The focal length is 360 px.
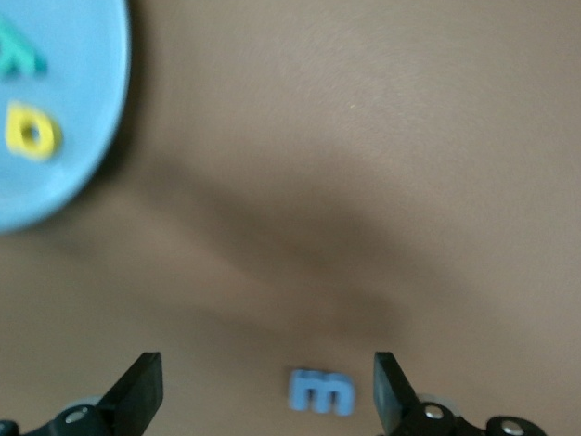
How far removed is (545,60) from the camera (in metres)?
0.167

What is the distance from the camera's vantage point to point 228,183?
19.4 cm

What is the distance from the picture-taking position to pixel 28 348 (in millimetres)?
232

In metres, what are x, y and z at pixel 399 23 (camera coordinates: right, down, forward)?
(0.051, -0.091, 0.169)

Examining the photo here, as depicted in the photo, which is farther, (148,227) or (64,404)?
(64,404)

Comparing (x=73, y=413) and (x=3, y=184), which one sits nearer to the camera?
(x=73, y=413)

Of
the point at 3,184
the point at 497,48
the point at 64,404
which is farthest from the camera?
the point at 64,404

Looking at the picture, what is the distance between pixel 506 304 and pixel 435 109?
11.2 centimetres

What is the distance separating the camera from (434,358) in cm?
20.6

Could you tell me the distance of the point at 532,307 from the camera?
19.3cm

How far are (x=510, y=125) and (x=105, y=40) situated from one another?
19.9 cm

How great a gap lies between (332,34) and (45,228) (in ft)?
0.635

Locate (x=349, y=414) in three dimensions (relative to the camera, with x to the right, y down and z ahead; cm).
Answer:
(3.7, 12.2, 22.0)

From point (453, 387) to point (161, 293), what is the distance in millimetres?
181

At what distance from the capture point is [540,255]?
18.7 centimetres

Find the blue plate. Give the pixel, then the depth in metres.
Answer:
[80,100], 0.183 metres

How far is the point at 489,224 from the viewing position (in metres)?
0.186

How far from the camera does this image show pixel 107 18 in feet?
0.548
